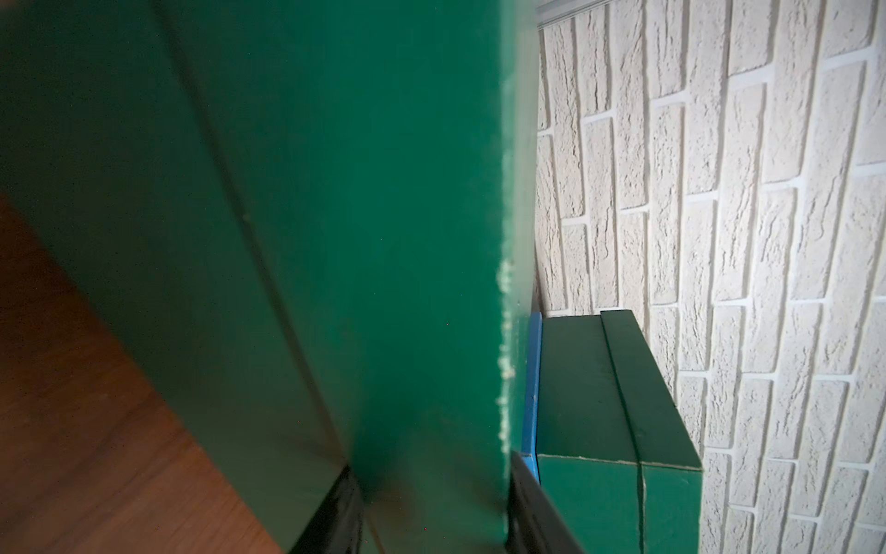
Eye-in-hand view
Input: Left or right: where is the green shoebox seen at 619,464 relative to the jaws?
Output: right
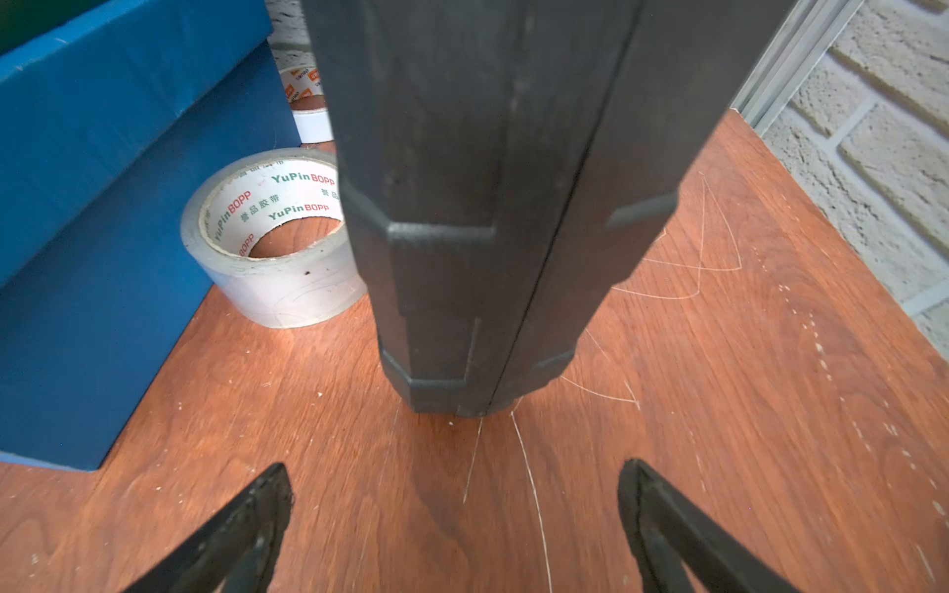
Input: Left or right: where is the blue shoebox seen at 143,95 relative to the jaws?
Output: left
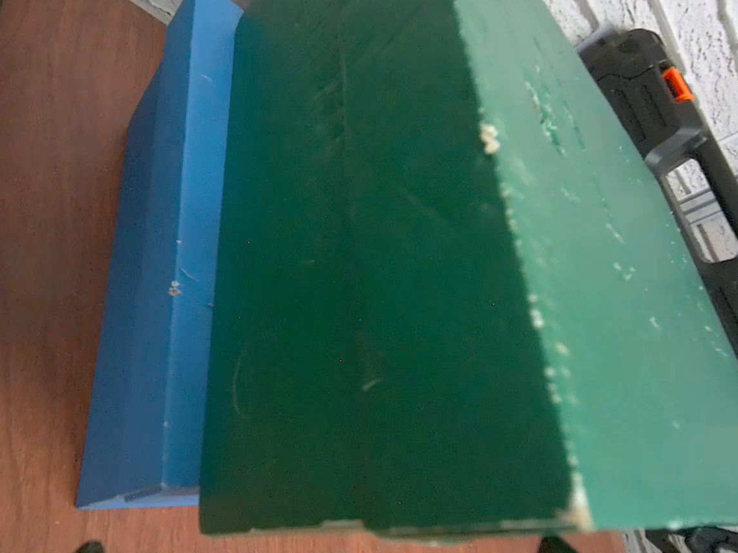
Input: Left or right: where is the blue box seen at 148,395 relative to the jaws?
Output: left
